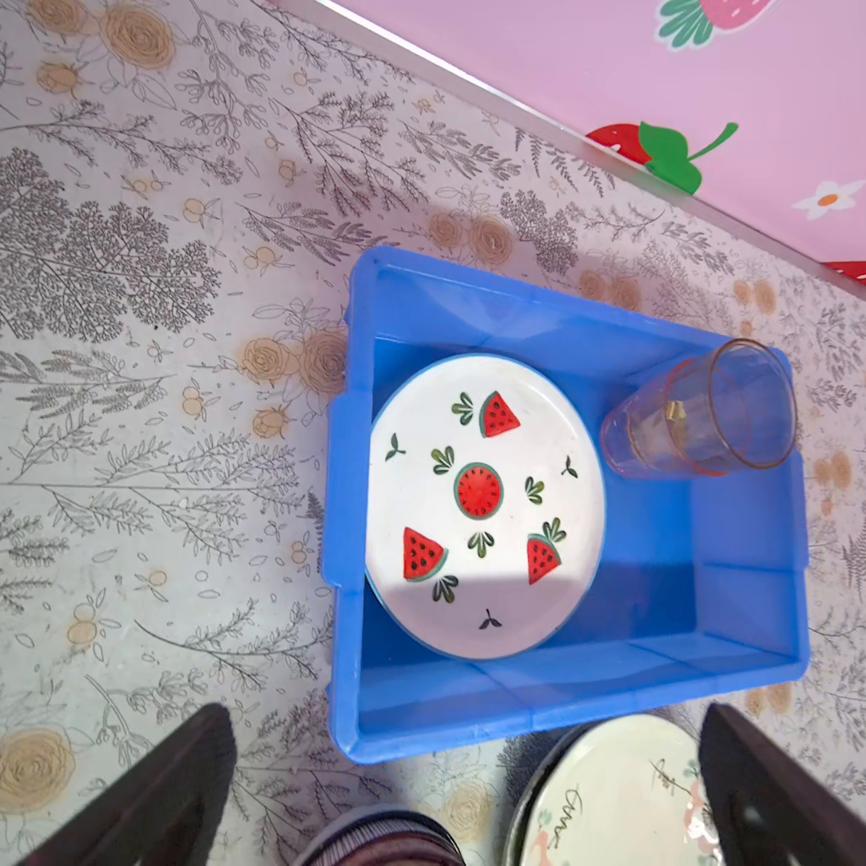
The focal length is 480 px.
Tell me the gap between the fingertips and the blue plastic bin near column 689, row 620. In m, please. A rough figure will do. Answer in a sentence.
The blue plastic bin near column 689, row 620 sits 0.42 meters from the gripper's fingertips.
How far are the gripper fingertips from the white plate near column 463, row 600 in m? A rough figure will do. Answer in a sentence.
Right now, the white plate near column 463, row 600 is 0.25 meters from the gripper tips.
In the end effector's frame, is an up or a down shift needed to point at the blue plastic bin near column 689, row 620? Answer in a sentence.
To aim directly at the blue plastic bin near column 689, row 620, the end effector must shift, in its own frame, down.
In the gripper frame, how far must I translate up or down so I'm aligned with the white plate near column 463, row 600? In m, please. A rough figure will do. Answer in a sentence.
The up/down move of the end effector in its own frame that lines it up with the white plate near column 463, row 600 is 0.15 meters down.
